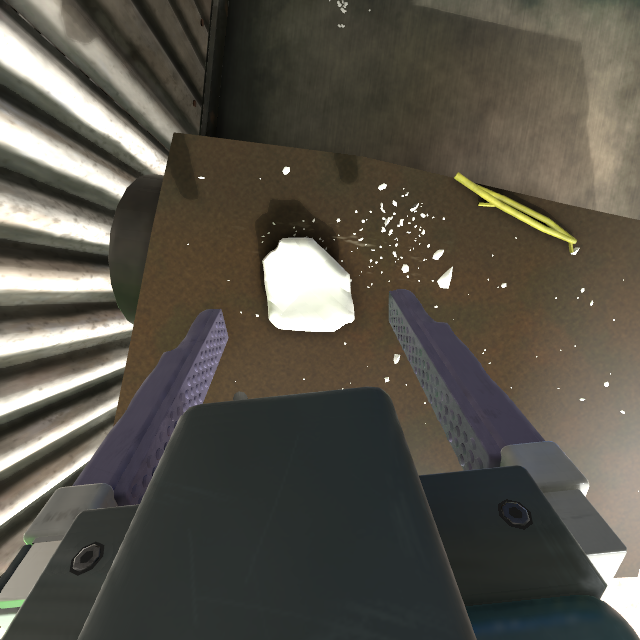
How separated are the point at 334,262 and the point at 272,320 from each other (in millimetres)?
49

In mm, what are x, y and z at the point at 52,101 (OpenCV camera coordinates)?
(-330, -270, 420)

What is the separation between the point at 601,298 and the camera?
0.680 feet

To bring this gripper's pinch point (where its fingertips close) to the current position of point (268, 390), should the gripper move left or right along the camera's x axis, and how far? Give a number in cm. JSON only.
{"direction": "left", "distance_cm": 2.6}

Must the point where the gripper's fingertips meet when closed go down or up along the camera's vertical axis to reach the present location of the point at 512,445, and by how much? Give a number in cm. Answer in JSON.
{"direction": "down", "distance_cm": 3.0}

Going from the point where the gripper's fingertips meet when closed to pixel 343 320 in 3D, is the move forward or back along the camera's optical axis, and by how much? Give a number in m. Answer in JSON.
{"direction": "forward", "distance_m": 0.021}

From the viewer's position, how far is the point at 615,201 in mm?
276

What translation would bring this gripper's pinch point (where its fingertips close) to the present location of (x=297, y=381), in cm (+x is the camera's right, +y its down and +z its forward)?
(-0.7, 4.1, 4.3)

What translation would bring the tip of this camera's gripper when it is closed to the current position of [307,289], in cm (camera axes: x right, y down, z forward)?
(-0.1, -1.5, 2.6)

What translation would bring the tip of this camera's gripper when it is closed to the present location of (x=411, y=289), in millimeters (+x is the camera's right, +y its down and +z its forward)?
(62, -16, 38)

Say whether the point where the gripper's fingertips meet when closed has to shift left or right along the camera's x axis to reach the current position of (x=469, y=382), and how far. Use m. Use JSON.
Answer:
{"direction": "right", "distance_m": 0.049}

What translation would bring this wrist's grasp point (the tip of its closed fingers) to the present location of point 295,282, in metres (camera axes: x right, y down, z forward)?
(-0.008, -0.019, 0.026)

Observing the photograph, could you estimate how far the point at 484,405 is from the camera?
0.09 metres

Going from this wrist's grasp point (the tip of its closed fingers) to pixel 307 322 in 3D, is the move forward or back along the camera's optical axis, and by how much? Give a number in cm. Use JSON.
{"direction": "forward", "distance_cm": 2.4}

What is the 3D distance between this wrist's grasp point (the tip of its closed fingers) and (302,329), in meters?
0.03

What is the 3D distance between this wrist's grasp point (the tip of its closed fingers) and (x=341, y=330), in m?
0.04

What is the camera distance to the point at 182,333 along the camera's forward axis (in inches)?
8.20

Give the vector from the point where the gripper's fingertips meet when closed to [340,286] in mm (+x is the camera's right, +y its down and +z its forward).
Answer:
(18, -16, 22)

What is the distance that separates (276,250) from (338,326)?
56mm

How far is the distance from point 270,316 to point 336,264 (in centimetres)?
4.8
